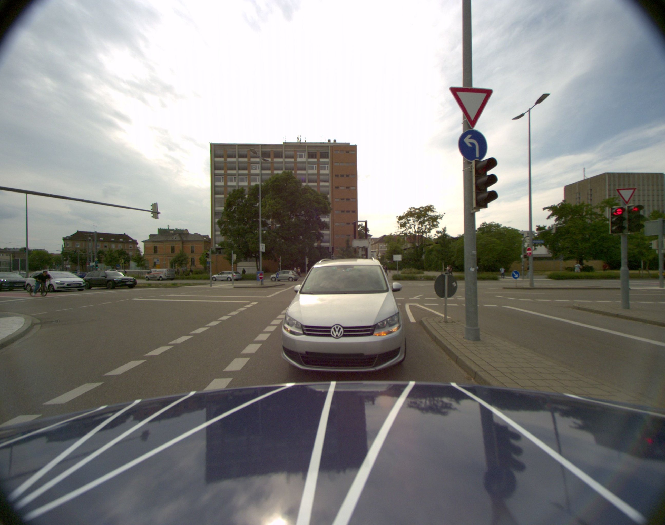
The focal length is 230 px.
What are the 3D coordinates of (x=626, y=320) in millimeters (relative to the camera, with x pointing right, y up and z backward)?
(7972, -1516, -6358)

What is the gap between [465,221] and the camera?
13.7 feet

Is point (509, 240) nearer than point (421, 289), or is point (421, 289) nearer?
point (421, 289)

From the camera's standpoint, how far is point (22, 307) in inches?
447

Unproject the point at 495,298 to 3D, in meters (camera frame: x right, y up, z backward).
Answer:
(7.77, -1.61, -11.26)

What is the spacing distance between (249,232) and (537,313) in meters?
41.4

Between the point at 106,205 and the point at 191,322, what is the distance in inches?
471

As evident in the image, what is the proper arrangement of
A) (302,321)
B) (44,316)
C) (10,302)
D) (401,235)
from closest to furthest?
(302,321), (44,316), (10,302), (401,235)

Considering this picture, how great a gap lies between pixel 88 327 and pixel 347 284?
800 centimetres

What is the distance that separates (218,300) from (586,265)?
54565mm

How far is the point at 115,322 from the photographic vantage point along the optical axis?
7624mm

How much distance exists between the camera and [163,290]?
1929 cm

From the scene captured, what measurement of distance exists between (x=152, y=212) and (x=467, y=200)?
1925cm

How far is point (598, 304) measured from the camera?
9398 millimetres

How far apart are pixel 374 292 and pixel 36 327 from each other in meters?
10.6

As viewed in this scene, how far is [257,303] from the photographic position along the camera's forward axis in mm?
10621

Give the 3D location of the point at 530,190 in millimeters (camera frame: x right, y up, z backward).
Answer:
(13297, 5048, -15803)

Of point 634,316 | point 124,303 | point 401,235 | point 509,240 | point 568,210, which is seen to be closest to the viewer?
point 634,316

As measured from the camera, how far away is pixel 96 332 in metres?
6.45

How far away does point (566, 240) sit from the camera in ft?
118

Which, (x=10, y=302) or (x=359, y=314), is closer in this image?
(x=359, y=314)

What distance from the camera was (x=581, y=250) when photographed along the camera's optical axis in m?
34.3

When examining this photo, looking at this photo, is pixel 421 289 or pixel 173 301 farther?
pixel 421 289
